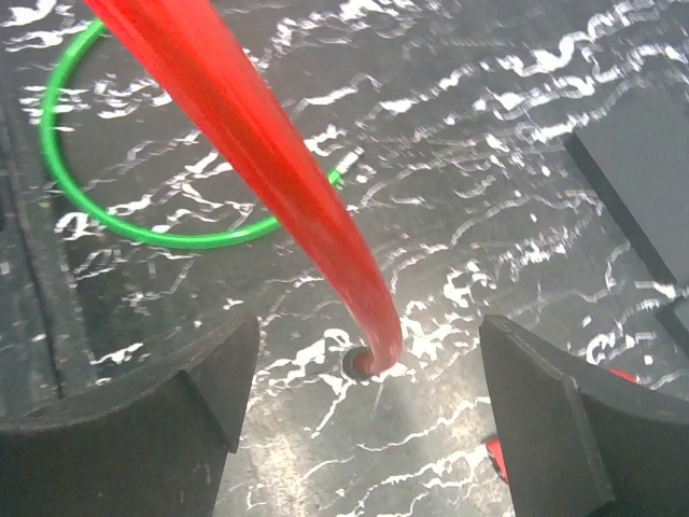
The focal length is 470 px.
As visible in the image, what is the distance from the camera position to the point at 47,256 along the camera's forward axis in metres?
0.45

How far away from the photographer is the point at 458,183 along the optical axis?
0.43m

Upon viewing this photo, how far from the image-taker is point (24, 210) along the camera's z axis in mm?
471

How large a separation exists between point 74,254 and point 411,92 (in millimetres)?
355

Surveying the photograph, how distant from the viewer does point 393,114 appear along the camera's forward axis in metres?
0.46

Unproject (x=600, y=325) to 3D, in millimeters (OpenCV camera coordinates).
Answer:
(222, 58, 388)

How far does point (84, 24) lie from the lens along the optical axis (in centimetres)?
51.2

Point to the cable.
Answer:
[241, 119]

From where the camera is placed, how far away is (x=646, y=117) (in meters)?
0.41

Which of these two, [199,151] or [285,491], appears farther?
[199,151]

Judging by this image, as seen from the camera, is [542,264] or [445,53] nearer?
[542,264]

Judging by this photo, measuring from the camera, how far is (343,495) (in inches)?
14.73

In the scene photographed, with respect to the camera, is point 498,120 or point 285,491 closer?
point 285,491

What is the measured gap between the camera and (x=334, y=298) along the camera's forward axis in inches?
16.32

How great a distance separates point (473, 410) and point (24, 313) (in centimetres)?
40.9

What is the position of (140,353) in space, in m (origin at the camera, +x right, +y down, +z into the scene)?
(-0.178, 0.084, 0.419)

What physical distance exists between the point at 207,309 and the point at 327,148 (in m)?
0.19
